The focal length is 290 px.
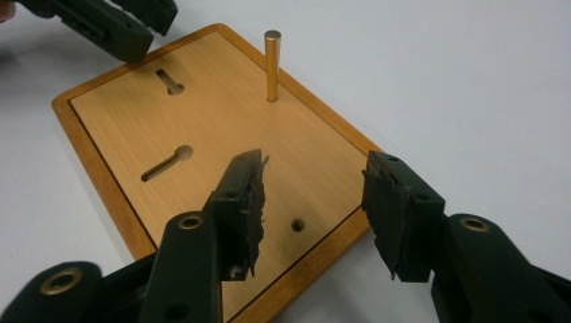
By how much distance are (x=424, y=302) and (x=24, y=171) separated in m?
0.22

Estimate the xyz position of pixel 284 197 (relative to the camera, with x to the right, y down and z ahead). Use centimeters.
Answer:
(0.0, 1.7, 13.7)

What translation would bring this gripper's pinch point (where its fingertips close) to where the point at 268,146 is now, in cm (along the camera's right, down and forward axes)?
(-1.7, -1.4, 4.0)

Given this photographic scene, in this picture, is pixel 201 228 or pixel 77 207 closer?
pixel 201 228

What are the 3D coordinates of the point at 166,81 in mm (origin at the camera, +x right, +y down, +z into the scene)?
(-72, -49, 178)

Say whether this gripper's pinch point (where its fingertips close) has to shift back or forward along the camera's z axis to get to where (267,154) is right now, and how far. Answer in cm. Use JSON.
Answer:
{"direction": "forward", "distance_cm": 3.7}

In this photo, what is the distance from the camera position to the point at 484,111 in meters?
0.19

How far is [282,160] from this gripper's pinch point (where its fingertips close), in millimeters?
37

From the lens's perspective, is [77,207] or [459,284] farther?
[77,207]

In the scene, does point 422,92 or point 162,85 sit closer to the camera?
point 162,85

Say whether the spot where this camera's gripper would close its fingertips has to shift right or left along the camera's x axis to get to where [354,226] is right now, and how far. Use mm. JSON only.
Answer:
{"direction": "right", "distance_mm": 22}

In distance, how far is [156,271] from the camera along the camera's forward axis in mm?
54

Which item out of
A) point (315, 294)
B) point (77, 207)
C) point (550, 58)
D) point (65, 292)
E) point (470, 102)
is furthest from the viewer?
point (550, 58)

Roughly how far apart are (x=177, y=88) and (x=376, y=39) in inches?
6.26

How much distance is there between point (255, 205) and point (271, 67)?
0.298ft

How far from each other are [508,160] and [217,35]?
0.20 metres

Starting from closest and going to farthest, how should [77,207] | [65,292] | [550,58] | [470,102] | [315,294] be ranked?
[65,292], [315,294], [77,207], [470,102], [550,58]

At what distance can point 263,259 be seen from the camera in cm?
12.2

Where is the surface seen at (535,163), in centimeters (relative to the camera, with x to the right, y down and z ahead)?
(14.6, 0.1, 17.0)

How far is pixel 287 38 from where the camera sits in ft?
0.77

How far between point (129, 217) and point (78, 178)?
6.2cm

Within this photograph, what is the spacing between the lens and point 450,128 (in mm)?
184

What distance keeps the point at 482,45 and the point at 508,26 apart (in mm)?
39

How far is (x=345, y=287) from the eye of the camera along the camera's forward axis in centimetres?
13.4

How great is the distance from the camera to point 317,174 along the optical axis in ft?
0.47

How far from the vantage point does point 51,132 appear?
18.4cm

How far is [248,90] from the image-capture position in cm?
17.3
